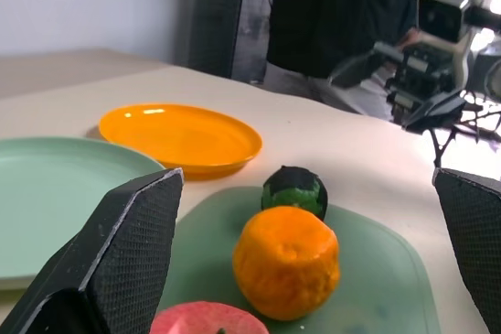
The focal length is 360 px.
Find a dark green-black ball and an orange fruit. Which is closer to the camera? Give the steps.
Dark green-black ball: pixel (293, 187), depth ≈ 29.3 cm
Orange fruit: pixel (287, 272), depth ≈ 20.4 cm
Comparison: 20.4 < 29.3
Answer: orange fruit
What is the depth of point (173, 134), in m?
0.476
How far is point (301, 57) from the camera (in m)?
0.930
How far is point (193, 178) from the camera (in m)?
0.380
